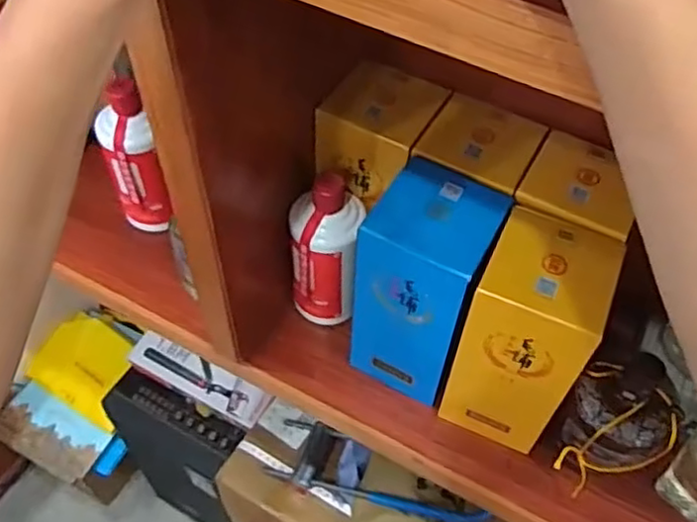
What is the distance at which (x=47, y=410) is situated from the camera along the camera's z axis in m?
1.606

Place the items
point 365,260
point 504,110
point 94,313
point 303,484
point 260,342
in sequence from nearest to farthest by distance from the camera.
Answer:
point 365,260 → point 504,110 → point 260,342 → point 303,484 → point 94,313

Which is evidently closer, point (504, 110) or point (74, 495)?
point (504, 110)

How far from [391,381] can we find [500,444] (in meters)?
0.128

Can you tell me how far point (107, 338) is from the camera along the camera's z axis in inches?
65.37

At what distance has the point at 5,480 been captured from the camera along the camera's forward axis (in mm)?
1793

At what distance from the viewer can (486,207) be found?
1.787ft

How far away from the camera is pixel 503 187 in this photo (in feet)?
1.850

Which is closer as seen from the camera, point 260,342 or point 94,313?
point 260,342

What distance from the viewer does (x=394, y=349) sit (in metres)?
0.641

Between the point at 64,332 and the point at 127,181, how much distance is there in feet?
3.412

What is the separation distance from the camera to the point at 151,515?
5.866 ft

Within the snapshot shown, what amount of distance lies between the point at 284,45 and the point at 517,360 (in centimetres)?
33.3

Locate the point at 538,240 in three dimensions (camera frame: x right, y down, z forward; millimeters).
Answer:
(154, -16, 526)

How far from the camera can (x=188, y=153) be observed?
1.528ft

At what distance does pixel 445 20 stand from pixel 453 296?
0.930 ft

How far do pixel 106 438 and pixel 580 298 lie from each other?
4.459 feet

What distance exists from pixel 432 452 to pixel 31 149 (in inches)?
19.81

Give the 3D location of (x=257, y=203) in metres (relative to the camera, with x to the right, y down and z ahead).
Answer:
(-0.090, -0.058, 0.662)

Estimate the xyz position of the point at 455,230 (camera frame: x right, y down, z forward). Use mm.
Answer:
(87, -24, 528)

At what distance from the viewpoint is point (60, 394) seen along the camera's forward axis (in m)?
1.617

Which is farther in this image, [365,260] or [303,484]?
[303,484]

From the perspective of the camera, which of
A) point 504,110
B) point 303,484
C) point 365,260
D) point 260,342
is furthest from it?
point 303,484
